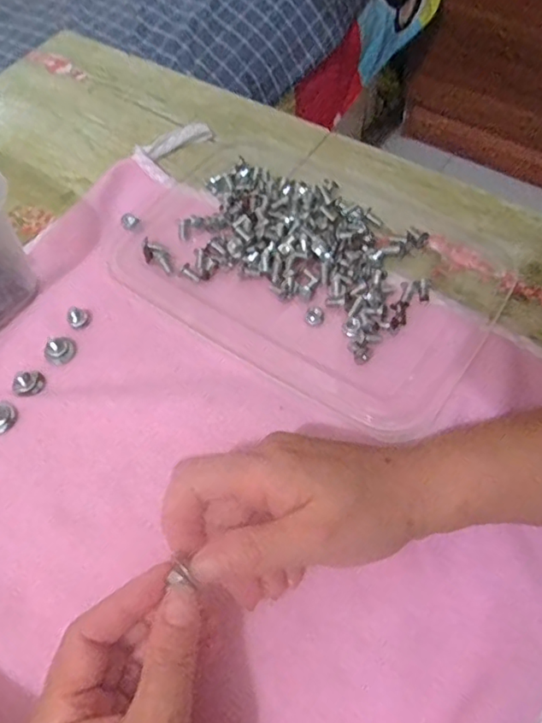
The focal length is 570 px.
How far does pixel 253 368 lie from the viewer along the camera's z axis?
1.070 ft

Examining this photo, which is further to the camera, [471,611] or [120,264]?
[120,264]

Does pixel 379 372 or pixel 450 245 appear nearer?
pixel 379 372

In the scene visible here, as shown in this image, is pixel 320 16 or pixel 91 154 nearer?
pixel 91 154

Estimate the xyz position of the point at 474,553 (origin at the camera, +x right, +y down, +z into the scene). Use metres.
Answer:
(0.097, 0.091, 0.270)

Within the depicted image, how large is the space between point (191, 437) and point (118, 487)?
0.046 metres

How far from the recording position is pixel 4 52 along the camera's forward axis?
0.689 m

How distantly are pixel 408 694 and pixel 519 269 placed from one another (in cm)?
24.8

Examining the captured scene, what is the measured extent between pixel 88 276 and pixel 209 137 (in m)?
0.148

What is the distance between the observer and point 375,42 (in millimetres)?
993

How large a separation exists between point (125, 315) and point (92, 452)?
8.8 cm

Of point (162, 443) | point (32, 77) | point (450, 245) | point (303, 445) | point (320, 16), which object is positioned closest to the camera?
point (303, 445)

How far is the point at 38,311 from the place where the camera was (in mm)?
359

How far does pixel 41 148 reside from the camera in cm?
44.8

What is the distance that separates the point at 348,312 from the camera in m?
0.337

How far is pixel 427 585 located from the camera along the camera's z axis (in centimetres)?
26.3

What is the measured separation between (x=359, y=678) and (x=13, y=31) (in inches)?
32.19

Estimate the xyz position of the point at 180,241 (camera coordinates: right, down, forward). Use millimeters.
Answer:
(-60, -80, 377)

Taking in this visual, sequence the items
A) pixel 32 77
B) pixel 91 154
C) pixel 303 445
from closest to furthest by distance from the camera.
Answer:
pixel 303 445 → pixel 91 154 → pixel 32 77

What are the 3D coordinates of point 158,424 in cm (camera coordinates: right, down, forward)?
(-6.2, 3.5, 31.3)

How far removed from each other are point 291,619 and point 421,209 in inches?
10.46

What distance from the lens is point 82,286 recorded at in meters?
0.368

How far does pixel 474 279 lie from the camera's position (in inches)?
13.89
